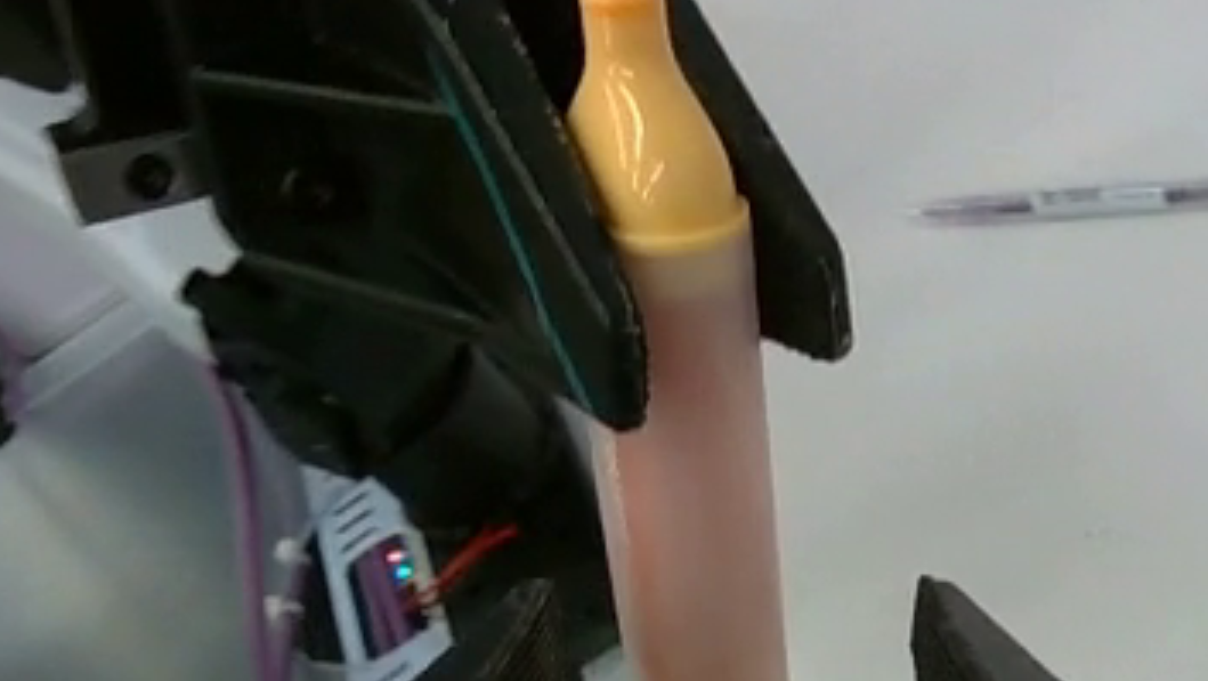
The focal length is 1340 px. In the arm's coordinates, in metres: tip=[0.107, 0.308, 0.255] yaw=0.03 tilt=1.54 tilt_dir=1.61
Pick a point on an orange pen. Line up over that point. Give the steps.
Orange pen: pixel (682, 480)
Where the gripper would land: (732, 618)
Offset right in the image ≈ 0.005 m, after correcting for the viewing angle (in raw pixels, the point is left of the landing spot)
Offset up in the image ≈ 0.002 m
Image right, in the arm's axes = (cos(yaw), sin(yaw)) = (cos(0.03), sin(0.03)) = (1.000, 0.030)
Image up, in the arm's axes = (-sin(yaw), cos(yaw)) = (-0.030, 1.000)
Move = offset right × image right + offset up × image up = 0.005 × (1.000, 0.030) + 0.002 × (-0.030, 1.000) = (0.005, 0.002) m
New position = tip + move = (0.107, 0.308) + (0.005, 0.002) = (0.112, 0.310) m
Length of the move = √(0.005² + 0.002²) = 0.005 m
Lined up already (within 0.02 m)? 0.005 < 0.02, so yes
